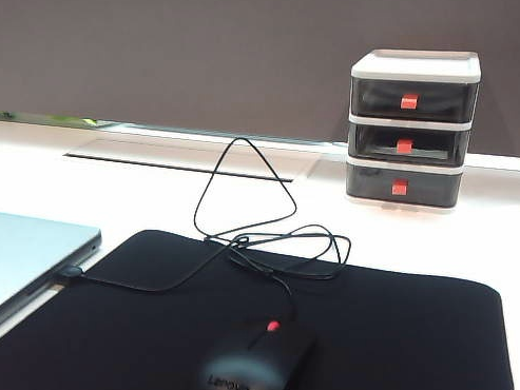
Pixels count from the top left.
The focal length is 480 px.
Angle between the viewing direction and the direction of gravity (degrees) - 67 degrees
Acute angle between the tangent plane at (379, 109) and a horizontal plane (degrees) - 88 degrees
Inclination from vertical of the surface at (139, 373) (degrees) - 90 degrees
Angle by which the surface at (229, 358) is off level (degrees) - 7 degrees
